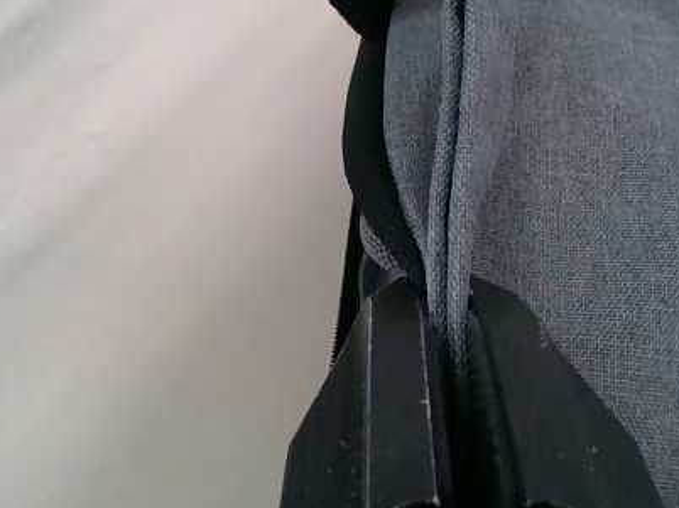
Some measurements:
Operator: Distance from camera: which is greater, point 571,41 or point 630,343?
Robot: Point 571,41.
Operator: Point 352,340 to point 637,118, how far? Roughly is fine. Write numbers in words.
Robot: Eighty-four millimetres.
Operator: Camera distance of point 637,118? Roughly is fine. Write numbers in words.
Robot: One hundred twenty-six millimetres.
